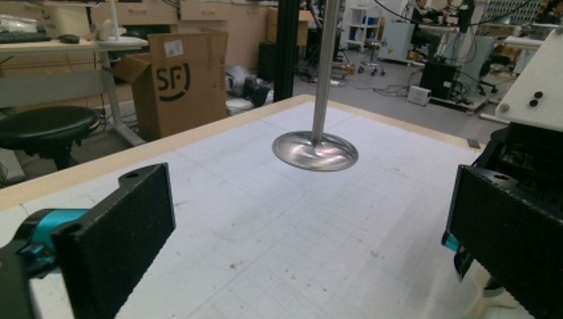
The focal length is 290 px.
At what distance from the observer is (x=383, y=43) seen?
4.302 m

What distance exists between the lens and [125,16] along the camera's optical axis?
2.245 meters

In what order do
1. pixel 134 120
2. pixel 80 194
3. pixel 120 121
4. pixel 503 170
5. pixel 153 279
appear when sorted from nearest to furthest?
pixel 503 170
pixel 153 279
pixel 80 194
pixel 120 121
pixel 134 120

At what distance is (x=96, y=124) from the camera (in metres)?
1.078

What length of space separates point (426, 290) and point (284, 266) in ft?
0.441

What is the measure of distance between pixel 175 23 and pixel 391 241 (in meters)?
2.821

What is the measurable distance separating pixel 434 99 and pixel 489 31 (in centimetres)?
98.5

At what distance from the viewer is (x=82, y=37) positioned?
1418mm

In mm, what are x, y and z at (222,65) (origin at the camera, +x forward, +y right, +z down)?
(1916, -395, -624)

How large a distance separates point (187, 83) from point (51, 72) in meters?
0.894

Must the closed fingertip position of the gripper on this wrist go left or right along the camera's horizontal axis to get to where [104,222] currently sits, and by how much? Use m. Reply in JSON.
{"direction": "left", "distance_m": 0.046}

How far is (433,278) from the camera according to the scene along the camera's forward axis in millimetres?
280

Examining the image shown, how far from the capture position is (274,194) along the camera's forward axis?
387 mm

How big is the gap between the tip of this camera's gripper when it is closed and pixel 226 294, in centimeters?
18.4

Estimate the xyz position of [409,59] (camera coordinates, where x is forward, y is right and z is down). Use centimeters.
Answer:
(424.9, 189.4, -148.8)

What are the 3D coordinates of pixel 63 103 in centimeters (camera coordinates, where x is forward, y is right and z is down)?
(177.3, -135.6, -35.1)

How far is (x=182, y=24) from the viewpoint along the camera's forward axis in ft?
8.617

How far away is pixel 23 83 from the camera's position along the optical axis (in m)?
1.525

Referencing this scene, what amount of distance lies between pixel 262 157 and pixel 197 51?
148.5cm

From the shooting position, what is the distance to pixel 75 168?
1.348ft

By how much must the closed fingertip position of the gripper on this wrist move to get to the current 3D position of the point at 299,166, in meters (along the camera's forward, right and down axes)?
(0.341, 0.018, 0.004)

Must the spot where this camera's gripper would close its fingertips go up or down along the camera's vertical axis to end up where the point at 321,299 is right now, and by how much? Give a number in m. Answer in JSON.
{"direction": "down", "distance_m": 0.115}

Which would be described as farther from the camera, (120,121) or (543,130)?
(120,121)

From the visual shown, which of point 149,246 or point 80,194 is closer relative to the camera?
point 149,246

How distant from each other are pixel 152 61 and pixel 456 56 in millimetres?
3246

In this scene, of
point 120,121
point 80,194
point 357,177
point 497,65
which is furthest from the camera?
point 497,65
